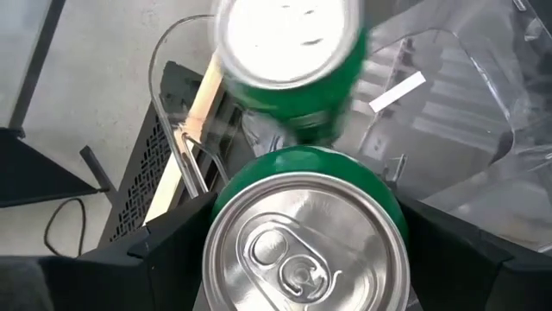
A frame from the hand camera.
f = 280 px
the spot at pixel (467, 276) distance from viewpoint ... 6.5 cm
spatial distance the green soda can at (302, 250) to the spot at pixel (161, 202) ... 19.4 cm
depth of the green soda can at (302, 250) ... 7.5 cm
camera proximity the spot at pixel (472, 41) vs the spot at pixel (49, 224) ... the spot at pixel (472, 41)
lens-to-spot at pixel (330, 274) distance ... 7.4 cm
